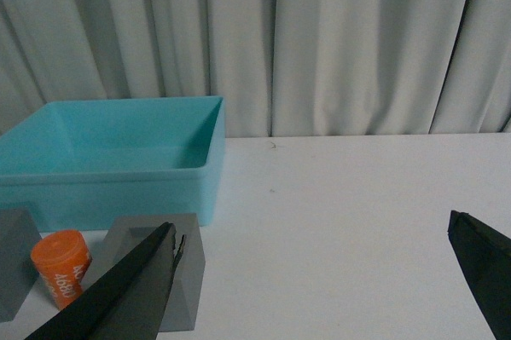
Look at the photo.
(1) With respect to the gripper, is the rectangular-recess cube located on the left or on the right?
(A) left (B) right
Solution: A
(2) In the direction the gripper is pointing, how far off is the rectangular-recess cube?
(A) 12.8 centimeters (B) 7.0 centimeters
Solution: A
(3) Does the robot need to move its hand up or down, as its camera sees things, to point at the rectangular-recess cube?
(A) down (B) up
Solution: A
